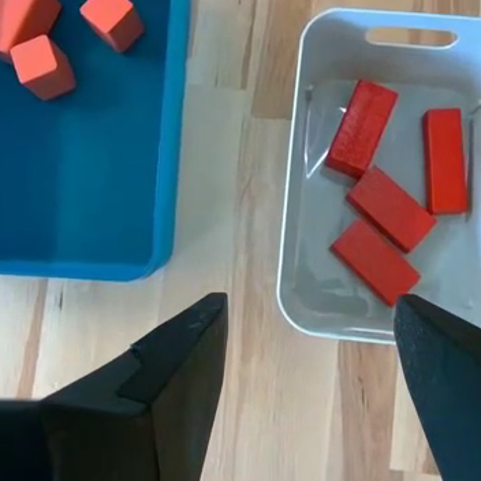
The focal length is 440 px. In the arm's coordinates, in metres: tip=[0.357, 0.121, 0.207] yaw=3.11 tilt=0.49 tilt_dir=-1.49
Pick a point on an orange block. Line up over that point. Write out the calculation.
Orange block: pixel (40, 62)
Where the gripper would land: (312, 305)
Offset right in the image ~ -0.194 m
Offset up in the image ~ 0.173 m
Image right, in the arm's axes = (cos(yaw), sin(yaw)) = (cos(3.11), sin(3.11)) = (-1.000, 0.032)
Image up, in the arm's axes = (-sin(yaw), cos(yaw)) = (-0.032, -1.000)
Move = offset right * image right + offset up * image up = -0.194 * (-1.000, 0.032) + 0.173 * (-0.032, -1.000) = (0.188, -0.179) m
New position = tip + move = (0.357, 0.121) + (0.188, -0.179) = (0.545, -0.058) m
Distance to move = sqrt(0.188**2 + (-0.179)**2) = 0.260 m
Lined up before moving (within 0.02 m)? 0.260 >= 0.02, so no
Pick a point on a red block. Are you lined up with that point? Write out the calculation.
Red block: pixel (372, 103)
Where the gripper would land: (312, 305)
Offset right in the image ~ 0.043 m
Offset up in the image ~ 0.138 m
Image right, in the arm's axes = (cos(yaw), sin(yaw)) = (cos(3.11), sin(3.11)) = (-1.000, 0.032)
Image up, in the arm's axes = (-sin(yaw), cos(yaw)) = (-0.032, -1.000)
Move = offset right * image right + offset up * image up = 0.043 * (-1.000, 0.032) + 0.138 * (-0.032, -1.000) = (-0.047, -0.137) m
New position = tip + move = (0.357, 0.121) + (-0.047, -0.137) = (0.310, -0.016) m
Distance to move = sqrt((-0.047)**2 + (-0.137)**2) = 0.145 m
Lined up (within 0.02 m)? 0.145 >= 0.02, so no
